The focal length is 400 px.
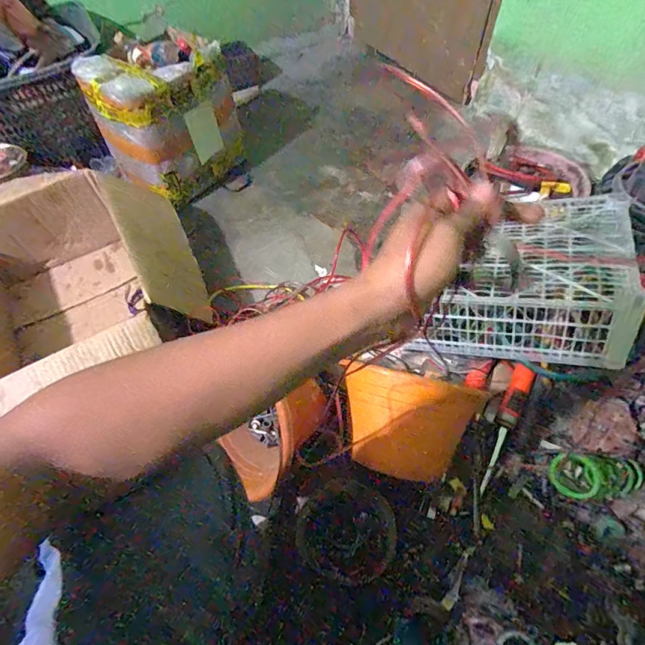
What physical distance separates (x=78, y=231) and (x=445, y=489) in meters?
1.04

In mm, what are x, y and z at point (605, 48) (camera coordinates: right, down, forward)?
(693, -672, 973)

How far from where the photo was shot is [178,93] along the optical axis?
0.97 metres

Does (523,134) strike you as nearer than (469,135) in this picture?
Yes

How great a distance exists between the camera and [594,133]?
1.05 m

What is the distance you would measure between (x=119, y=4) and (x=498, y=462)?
1582mm

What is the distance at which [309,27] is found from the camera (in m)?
1.61

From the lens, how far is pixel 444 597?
0.63m

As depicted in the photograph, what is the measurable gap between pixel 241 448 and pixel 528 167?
1085 mm

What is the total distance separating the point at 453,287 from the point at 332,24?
1508mm

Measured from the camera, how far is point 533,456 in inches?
28.38

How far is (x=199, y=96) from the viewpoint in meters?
1.01

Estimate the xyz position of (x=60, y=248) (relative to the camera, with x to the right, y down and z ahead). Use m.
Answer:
(-0.667, -0.187, 1.014)

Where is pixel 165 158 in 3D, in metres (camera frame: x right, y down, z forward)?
(-0.412, -0.430, 1.045)

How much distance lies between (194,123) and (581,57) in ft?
3.33

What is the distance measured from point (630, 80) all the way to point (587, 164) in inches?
7.94

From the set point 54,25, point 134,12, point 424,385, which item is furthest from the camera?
point 134,12

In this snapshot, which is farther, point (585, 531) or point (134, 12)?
point (134, 12)

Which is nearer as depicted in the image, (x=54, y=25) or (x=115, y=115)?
(x=115, y=115)

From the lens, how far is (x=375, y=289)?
26.6 centimetres

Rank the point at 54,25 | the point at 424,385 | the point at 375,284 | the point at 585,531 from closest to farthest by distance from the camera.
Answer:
1. the point at 375,284
2. the point at 424,385
3. the point at 585,531
4. the point at 54,25

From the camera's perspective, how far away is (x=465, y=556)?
2.173 feet

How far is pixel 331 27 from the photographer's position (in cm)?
164.6
